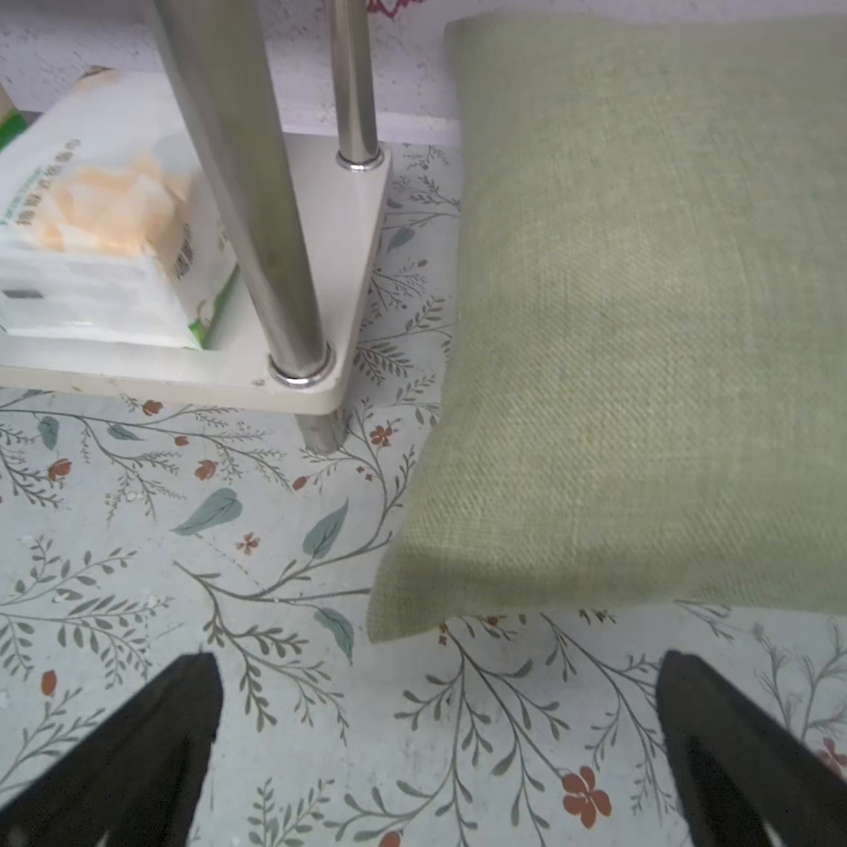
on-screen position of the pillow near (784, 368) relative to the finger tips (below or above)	Above.
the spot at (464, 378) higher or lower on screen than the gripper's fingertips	Higher.
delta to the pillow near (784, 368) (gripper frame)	Right by 0.110 m, up by 0.033 m and forward by 0.080 m.
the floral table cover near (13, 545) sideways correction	Left by 0.214 m.
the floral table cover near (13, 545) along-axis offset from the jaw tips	0.122 m.
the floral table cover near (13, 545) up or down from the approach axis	Down.
